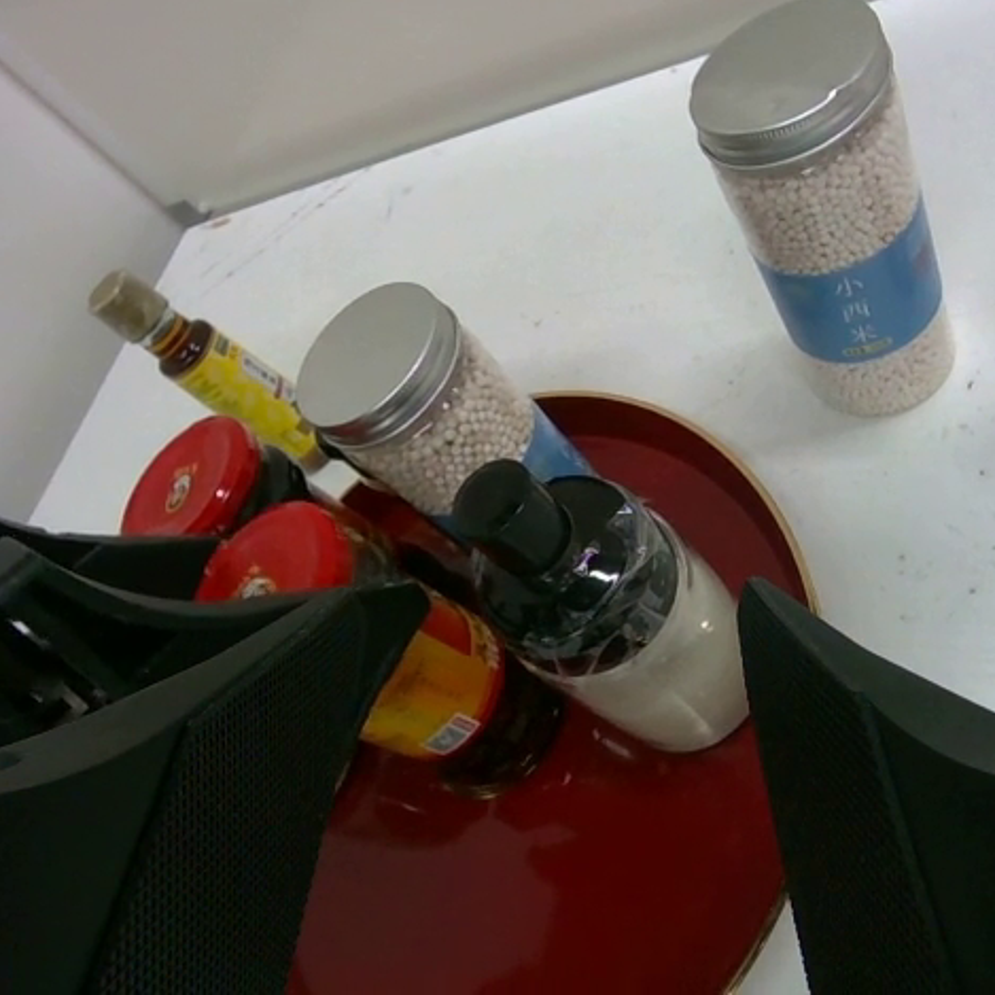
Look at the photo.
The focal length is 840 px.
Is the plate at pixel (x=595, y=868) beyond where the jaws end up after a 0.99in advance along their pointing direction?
No.
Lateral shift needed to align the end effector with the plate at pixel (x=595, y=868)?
Right 0.5in.
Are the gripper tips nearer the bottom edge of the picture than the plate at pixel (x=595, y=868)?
No.
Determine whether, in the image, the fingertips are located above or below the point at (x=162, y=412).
Below.
